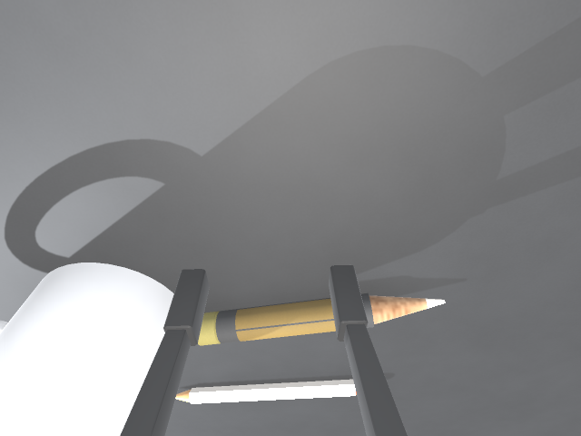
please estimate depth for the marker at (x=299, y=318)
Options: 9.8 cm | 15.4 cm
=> 15.4 cm
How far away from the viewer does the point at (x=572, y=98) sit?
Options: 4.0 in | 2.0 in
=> 4.0 in
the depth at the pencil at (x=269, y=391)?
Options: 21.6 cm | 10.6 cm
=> 21.6 cm
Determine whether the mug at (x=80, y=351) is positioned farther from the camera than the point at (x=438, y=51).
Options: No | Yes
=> Yes
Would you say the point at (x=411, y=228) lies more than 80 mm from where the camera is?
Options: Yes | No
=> Yes
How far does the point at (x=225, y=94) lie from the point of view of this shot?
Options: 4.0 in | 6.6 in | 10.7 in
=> 4.0 in
